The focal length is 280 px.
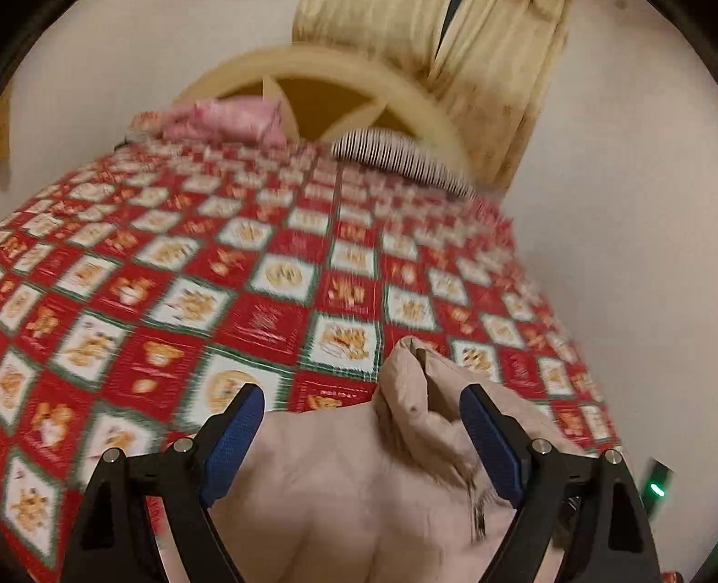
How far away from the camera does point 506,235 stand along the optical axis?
127.4 cm

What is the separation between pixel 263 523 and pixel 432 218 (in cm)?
79.7

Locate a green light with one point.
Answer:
[655,489]

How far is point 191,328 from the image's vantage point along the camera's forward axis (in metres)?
0.248

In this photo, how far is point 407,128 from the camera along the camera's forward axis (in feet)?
4.039

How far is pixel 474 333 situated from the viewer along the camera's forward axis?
39.8 centimetres

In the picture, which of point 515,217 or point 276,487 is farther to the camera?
point 515,217

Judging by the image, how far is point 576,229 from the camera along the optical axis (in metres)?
1.253

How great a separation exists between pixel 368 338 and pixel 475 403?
231 millimetres

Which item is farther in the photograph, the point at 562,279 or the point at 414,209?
the point at 562,279

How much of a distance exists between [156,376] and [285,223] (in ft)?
1.150

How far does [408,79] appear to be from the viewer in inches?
42.80

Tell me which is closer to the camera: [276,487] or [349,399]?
[276,487]

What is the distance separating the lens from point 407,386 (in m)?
0.212

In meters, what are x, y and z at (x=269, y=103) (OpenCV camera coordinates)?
(-0.419, -0.896, 1.071)

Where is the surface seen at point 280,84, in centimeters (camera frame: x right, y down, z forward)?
(-38.3, -102.1, 107.0)

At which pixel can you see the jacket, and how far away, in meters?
[358,489], 0.167 meters

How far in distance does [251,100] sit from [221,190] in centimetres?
90.8

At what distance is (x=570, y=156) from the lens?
1.219 meters
